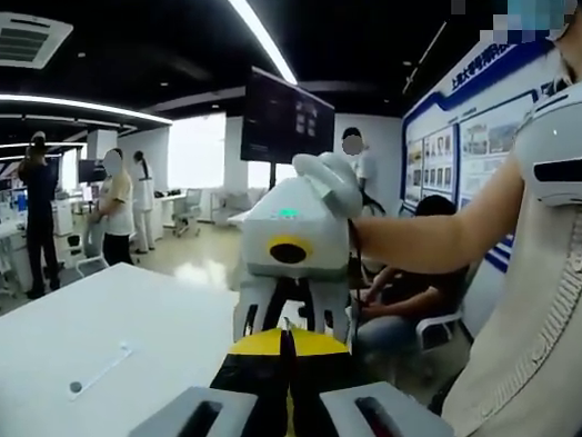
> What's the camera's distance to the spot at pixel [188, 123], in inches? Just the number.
201.0
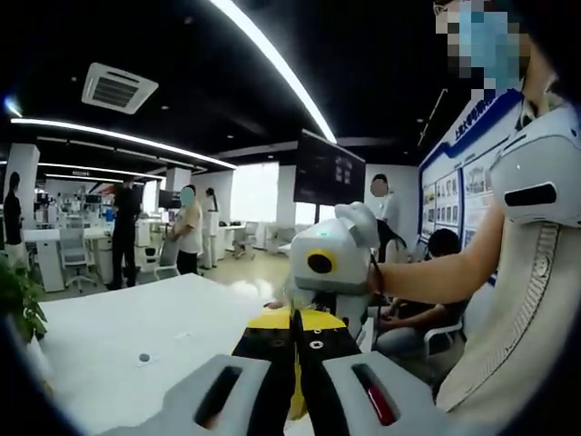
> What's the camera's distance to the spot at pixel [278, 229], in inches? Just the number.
204.8
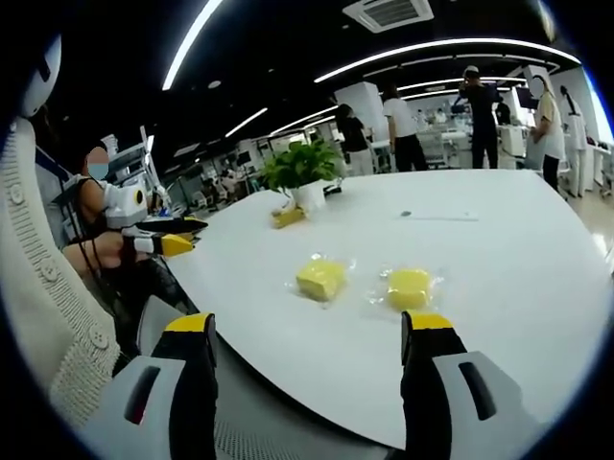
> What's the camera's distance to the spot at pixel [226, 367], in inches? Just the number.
11.3
